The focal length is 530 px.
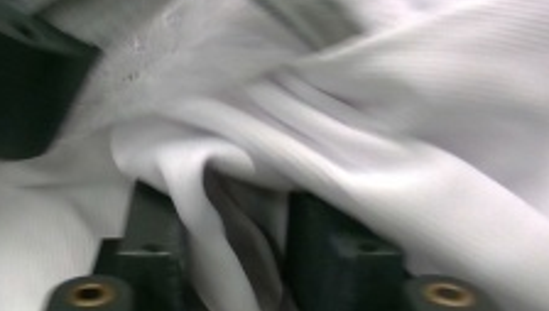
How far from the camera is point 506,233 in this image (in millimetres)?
88

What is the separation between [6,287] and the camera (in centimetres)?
13.1

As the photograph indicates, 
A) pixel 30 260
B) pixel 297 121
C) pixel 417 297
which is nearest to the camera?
pixel 417 297

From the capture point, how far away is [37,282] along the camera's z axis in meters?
0.131

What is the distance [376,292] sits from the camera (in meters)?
0.080

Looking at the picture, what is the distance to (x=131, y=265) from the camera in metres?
0.075

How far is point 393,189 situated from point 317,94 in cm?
2.2

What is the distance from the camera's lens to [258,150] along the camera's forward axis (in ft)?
0.310

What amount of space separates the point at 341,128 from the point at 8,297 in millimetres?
96

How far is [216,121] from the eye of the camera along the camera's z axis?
0.314 ft

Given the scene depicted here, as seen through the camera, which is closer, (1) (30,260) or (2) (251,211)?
(2) (251,211)

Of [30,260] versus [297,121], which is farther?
[30,260]

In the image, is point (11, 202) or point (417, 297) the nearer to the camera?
point (417, 297)

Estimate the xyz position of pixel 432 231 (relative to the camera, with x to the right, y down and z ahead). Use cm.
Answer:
(2.4, 1.2, 8.7)

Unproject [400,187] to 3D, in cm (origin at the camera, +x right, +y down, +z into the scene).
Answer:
(1.9, 0.5, 8.8)

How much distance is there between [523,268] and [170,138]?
6.2cm

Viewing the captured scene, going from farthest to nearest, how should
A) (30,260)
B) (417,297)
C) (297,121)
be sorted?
(30,260)
(297,121)
(417,297)

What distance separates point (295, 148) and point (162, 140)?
0.081 ft

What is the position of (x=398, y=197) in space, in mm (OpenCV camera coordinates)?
(19, 7, 87)

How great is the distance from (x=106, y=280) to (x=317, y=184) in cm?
3.9

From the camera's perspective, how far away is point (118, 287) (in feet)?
0.223

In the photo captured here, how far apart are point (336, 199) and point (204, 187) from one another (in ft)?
0.076

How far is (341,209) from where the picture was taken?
9.1cm
